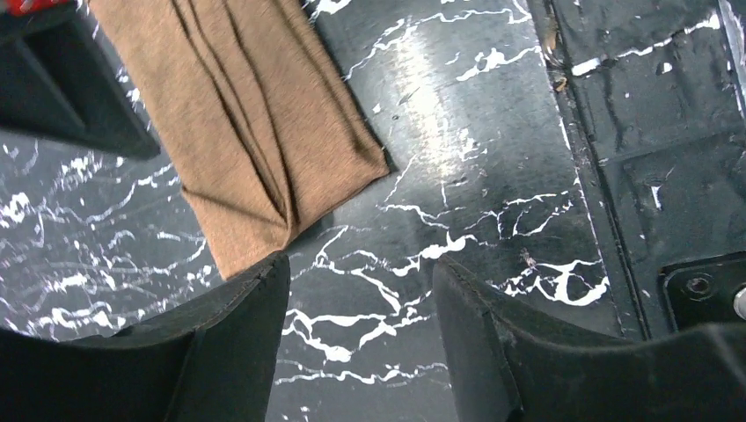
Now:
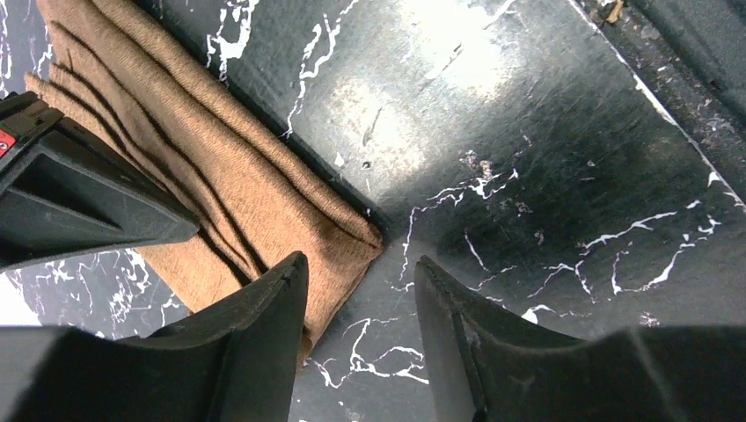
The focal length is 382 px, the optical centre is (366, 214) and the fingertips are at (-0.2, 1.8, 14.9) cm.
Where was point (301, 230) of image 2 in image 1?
[340, 141]
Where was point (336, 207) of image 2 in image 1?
[366, 136]
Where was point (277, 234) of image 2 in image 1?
[312, 141]
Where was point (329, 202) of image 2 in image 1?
[362, 131]
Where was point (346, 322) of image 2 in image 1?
[326, 225]
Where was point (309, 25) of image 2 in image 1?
[396, 17]
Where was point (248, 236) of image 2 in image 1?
[282, 137]
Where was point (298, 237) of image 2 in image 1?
[333, 146]
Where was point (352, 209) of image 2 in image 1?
[375, 141]
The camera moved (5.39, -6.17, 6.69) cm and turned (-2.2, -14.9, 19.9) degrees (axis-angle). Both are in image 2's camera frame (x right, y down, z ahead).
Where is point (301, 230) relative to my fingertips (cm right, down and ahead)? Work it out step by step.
Same point in image 1: (340, 141)
Lens distortion: small
Corrected for the turn = (340, 141) rotated by (2.2, 14.9, -19.9) degrees = (412, 121)
Disparity in x = 412 - 301 = 111 px
Pixels from centre = 412 - 366 = 46 px
Depth = (focal length · move right - pixels from centre · move ahead) / disparity = (382 · 5.39 - 46 · 6.69) / 111 = (2058.98 - 307.74) / 111 = 1751.24 / 111 = 15.8 cm
Right of the camera = (x - centre x) · depth / focal length = (301 - 366) · 15.8 / 382 = -2.7 cm
Down from the camera = (y - centre y) · depth / focal length = (230 - 214) · 15.8 / 382 = 0.7 cm
Offset = (right, down, depth) - fingertips = (-2.7, 0.7, 15.8) - (-0.2, 1.8, 14.9) = (-2.5, -1.1, 0.9) cm
If I closed now, would that point be between the fingertips? maybe
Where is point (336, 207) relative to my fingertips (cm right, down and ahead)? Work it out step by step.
Same point in image 1: (366, 136)
Lens distortion: small
Corrected for the turn = (366, 136) rotated by (2.2, 14.9, -19.9) degrees = (435, 106)
Disparity in y = 106 - 207 = -101 px
Pixels from centre = 106 - 214 = -108 px
Depth = (focal length · move down - pixels from centre · move ahead) / disparity = (382 · (-6.17) - (-108) · 6.69) / (-101) = (-2356.94 - (-722.52)) / (-101) = -1634.42 / (-101) = 16.2 cm
Right of the camera = (x - centre x) · depth / focal length = (336 - 366) · 16.2 / 382 = -1.3 cm
Down from the camera = (y - centre y) · depth / focal length = (207 - 214) · 16.2 / 382 = -0.3 cm
Offset = (right, down, depth) - fingertips = (-1.3, -0.3, 16.2) - (-0.2, 1.8, 14.9) = (-1.1, -2.1, 1.3) cm
If I closed now, would that point be between the fingertips? no
